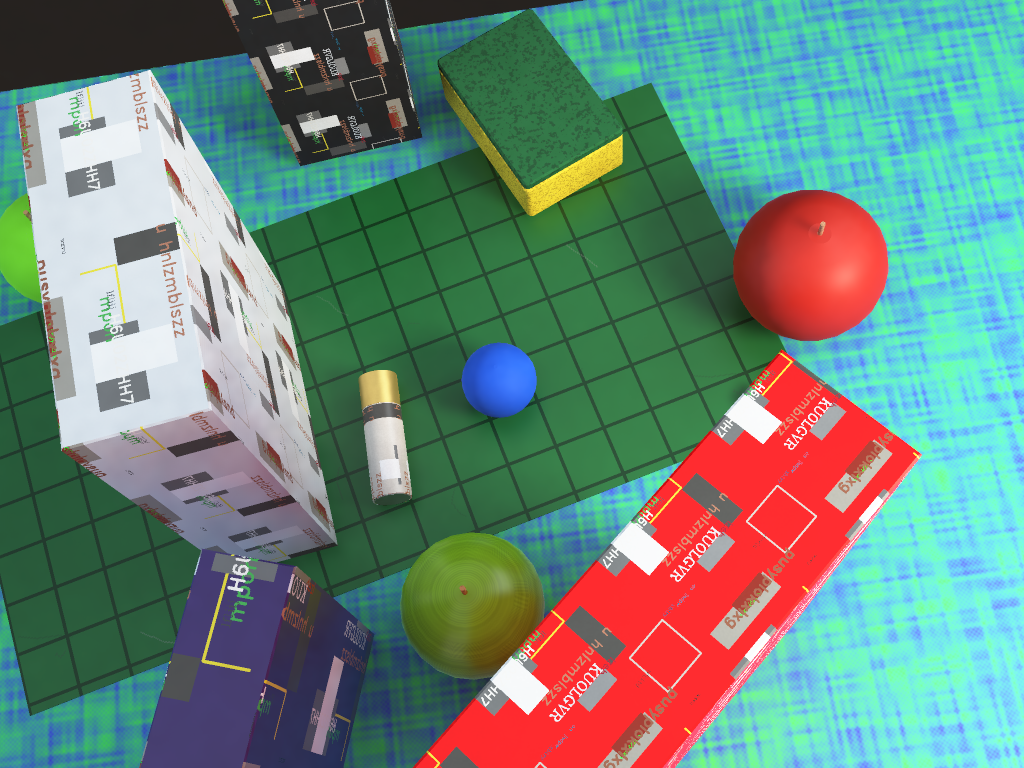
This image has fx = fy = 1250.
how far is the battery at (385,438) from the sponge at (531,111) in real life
0.20 m

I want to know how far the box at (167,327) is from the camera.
0.47 m

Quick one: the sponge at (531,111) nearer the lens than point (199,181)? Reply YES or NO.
NO

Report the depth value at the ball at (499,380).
0.65 m

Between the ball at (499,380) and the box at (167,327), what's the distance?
0.22 m

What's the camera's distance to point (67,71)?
1.22 m

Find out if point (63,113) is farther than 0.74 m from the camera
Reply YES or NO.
NO

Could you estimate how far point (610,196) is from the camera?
0.72 m

